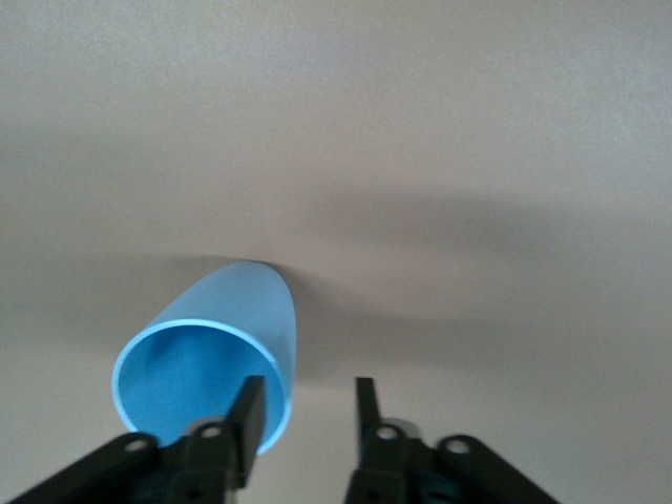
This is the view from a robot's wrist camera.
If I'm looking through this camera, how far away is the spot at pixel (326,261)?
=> Approximately 265 mm.
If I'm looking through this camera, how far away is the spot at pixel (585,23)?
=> Approximately 223 mm.
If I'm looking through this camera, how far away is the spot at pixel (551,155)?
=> Approximately 246 mm.
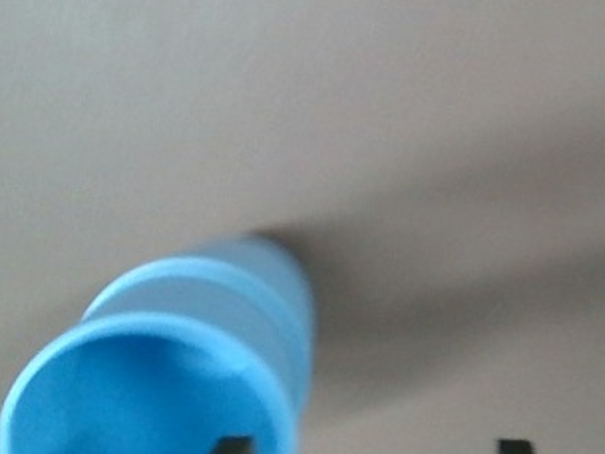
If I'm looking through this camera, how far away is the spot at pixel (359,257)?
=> Approximately 358 mm.
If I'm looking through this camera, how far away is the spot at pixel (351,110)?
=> Approximately 343 mm.
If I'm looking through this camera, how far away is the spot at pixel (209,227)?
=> Approximately 363 mm.
